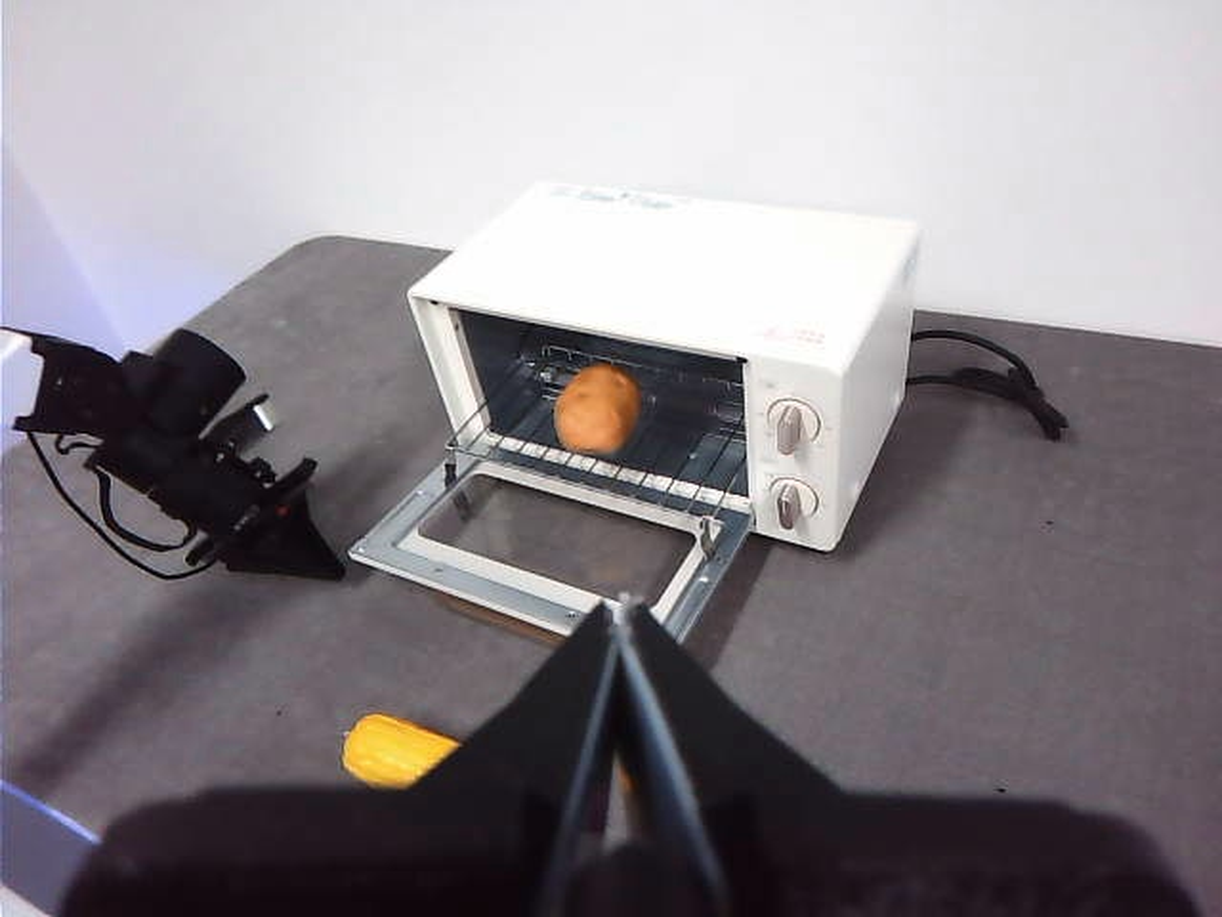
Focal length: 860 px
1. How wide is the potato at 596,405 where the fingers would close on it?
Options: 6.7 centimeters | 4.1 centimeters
6.7 centimeters
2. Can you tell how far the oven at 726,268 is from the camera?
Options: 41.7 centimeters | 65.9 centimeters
65.9 centimeters
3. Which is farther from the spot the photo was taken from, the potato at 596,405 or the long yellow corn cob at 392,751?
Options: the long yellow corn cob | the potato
the potato
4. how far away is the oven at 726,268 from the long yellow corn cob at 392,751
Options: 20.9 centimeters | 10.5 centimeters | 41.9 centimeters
41.9 centimeters
